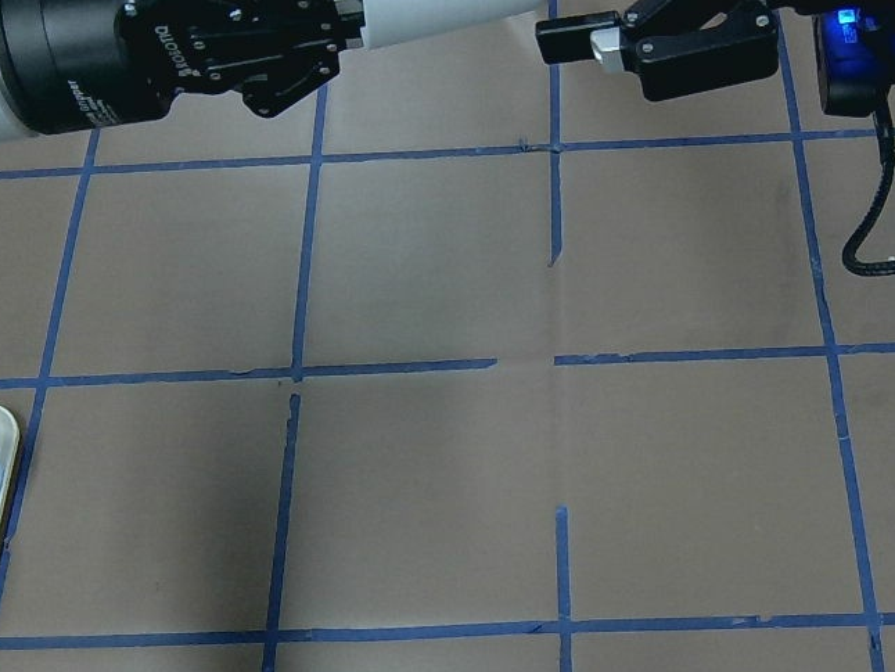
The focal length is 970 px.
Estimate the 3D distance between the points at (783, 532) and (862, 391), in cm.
15.3
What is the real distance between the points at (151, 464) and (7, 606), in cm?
16.1
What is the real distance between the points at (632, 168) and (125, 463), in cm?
55.3
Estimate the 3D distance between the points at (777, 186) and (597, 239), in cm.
18.5
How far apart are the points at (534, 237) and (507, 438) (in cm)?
20.9
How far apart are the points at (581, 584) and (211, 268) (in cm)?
47.4
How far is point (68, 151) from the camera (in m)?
1.014
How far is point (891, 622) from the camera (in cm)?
77.4
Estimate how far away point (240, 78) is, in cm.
46.8
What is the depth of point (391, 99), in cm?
102.3
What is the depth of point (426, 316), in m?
0.909
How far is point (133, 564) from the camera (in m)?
0.827
